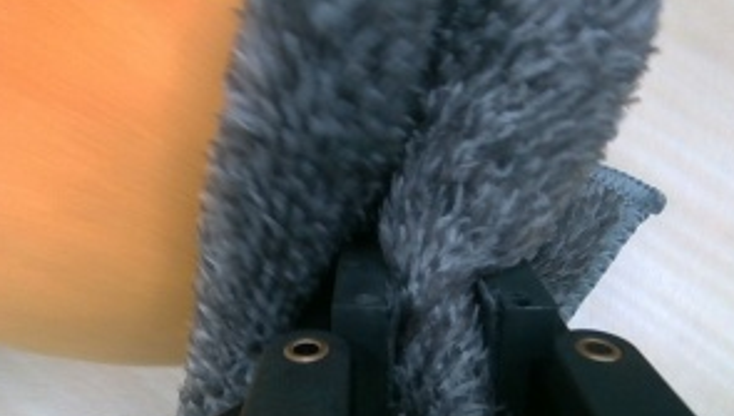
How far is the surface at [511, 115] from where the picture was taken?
7.8 cm.
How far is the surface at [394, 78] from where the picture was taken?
7.8 cm.
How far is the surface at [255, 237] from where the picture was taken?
8.6 cm.
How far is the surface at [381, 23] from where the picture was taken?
7.3 cm.
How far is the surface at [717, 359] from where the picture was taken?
16.9 cm.
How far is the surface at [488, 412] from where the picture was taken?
7.7 cm.
